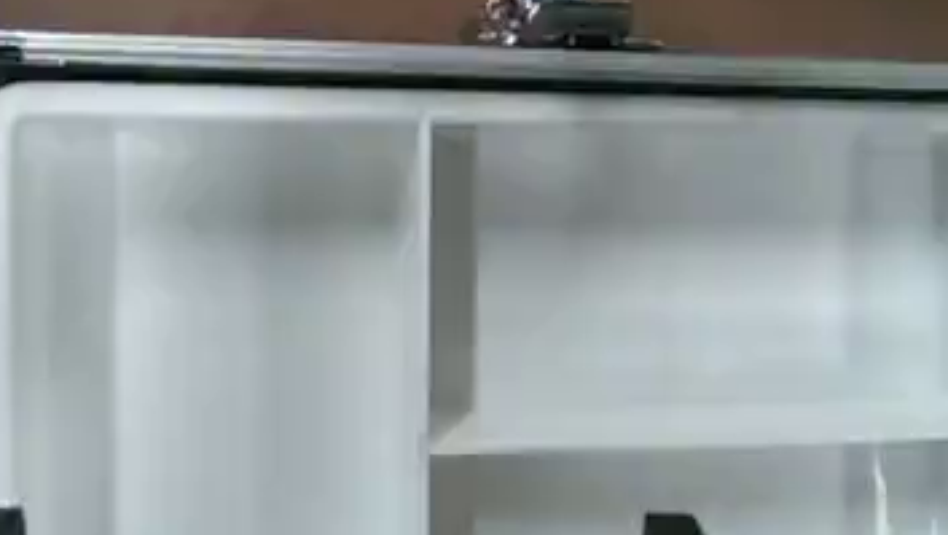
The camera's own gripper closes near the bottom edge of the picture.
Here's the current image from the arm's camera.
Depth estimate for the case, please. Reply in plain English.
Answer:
Its depth is about 9.4 in.
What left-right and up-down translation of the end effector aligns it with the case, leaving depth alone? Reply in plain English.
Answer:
Move the gripper 0.3 in left and 0.2 in up.
